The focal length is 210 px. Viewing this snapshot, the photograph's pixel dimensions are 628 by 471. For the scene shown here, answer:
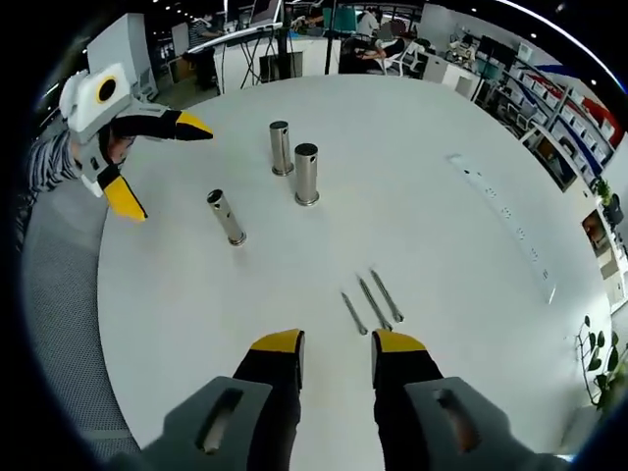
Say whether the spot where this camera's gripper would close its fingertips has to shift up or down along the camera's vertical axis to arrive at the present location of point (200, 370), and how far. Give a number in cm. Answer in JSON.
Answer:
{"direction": "down", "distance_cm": 4.8}

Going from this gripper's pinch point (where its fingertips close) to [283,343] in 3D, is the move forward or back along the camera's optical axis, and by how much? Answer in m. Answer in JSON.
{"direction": "back", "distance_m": 0.035}

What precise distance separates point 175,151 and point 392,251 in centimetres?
36.5

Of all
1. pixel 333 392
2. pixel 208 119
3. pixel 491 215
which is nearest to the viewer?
pixel 333 392

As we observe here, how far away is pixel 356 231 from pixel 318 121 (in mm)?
220

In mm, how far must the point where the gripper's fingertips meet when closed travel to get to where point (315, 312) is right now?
39

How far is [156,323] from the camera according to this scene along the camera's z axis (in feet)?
0.452

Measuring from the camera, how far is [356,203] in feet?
0.723

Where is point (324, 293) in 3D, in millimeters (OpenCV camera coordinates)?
(-2, 45, 170)

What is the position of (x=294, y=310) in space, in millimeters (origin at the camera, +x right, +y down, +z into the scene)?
(-26, 57, 161)

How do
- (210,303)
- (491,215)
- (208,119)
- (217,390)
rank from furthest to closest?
(208,119), (491,215), (210,303), (217,390)

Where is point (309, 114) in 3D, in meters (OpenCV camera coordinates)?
(-0.030, -0.222, 0.319)

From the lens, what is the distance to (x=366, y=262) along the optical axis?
187 mm

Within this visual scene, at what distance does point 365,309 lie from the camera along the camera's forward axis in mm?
166

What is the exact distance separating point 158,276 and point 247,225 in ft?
0.376

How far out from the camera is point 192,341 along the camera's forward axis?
13.7 cm

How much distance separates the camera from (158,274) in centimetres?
16.2

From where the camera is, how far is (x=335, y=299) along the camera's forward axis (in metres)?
0.168

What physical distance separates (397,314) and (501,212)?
0.839 ft

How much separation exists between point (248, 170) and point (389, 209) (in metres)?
0.175

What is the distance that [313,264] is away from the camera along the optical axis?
0.599 feet

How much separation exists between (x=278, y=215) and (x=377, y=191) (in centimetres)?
11.5

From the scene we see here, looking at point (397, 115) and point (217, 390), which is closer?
point (217, 390)

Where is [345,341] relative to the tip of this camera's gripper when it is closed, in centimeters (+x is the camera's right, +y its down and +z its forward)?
(1.1, 1.9, 2.6)

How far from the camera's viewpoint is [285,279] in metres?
0.174

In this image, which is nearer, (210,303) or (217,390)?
(217,390)

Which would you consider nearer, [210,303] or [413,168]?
[210,303]
